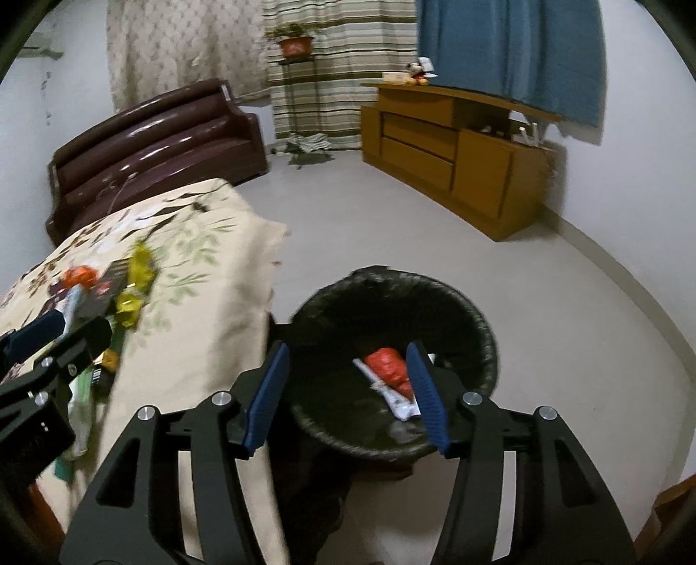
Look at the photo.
Question: Checking: how far is the surface at 424,228 from my camera right now?
Answer: 1.30m.

Question: Is the surface at 334,131 less than 3m from the camera?
Answer: Yes.

Question: How far is the surface at 151,160 located from the surface at 399,200?
Answer: 1.98m.

Question: How far into the scene is the surface at 151,160, counting from the camera?
Answer: 1.59m.

